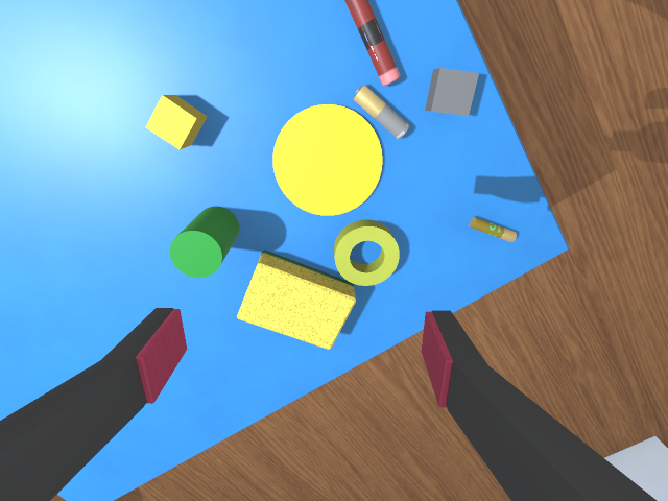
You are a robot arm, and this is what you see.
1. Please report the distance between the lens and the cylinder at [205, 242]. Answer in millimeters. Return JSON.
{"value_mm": 277}
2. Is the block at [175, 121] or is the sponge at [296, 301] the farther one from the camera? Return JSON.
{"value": "sponge"}
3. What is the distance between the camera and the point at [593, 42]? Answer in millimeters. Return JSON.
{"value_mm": 1132}
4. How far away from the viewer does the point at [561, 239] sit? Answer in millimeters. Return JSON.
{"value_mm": 359}
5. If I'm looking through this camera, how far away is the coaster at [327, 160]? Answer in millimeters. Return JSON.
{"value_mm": 318}
